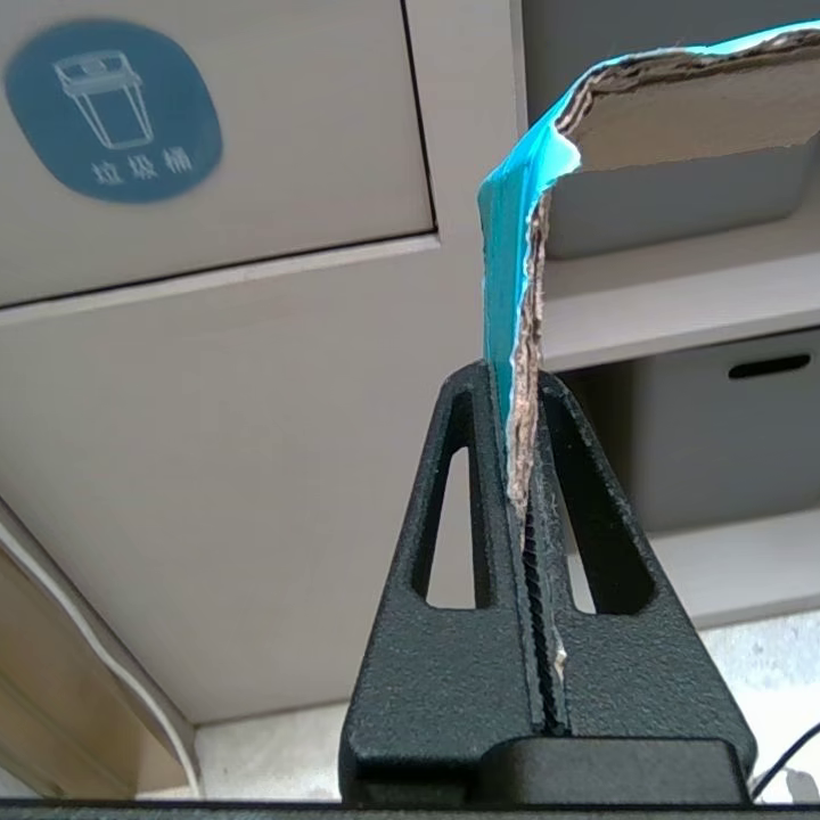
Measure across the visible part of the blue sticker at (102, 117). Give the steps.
Actual span ≈ 9.7 cm
Edges: (35, 151), (198, 69)
Apparent span = √((198 − 35)² + (151 − 69)²) = 182 px
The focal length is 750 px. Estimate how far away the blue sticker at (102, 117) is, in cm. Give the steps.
Depth = focal length × actual span ÷ apparent span = 750 × 9.7 ÷ 182 = 40.0 cm
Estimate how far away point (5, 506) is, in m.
0.530
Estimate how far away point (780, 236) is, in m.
0.591
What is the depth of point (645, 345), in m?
0.533
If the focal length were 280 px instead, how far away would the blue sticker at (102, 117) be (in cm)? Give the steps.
Depth = focal length × actual span ÷ apparent span = 280 × 9.7 ÷ 182 = 14.9 cm
